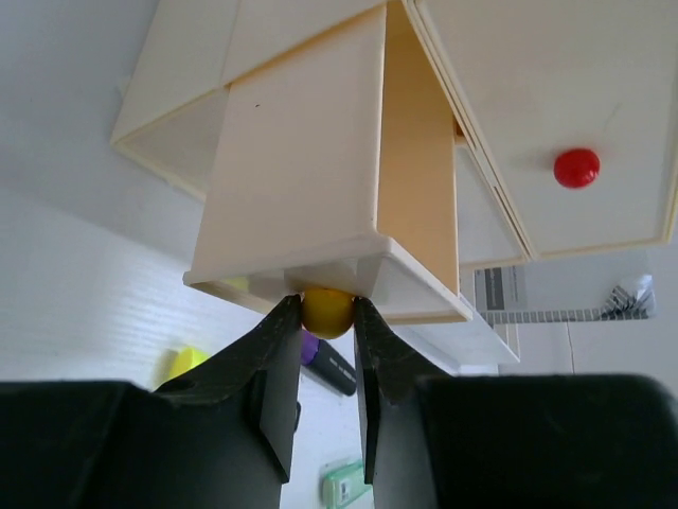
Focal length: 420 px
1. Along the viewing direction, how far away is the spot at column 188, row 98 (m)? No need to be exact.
~0.18 meters.
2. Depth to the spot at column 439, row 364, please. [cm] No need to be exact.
~56 centimeters.
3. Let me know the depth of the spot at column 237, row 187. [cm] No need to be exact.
~14 centimeters.
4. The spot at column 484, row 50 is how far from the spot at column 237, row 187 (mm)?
~97 millimeters.
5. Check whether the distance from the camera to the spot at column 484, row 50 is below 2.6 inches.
Nope.
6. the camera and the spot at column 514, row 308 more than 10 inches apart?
Yep.
